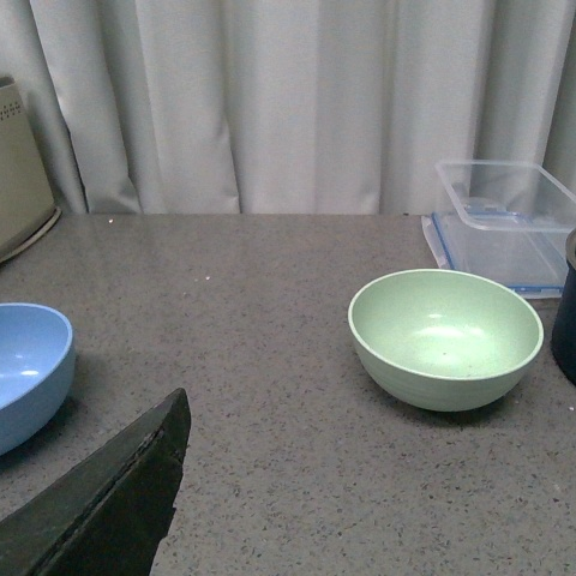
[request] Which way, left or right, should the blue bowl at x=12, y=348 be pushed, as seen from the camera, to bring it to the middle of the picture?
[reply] right
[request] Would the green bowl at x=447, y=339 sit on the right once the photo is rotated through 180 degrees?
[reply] no
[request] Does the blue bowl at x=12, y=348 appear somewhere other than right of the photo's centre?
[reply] yes
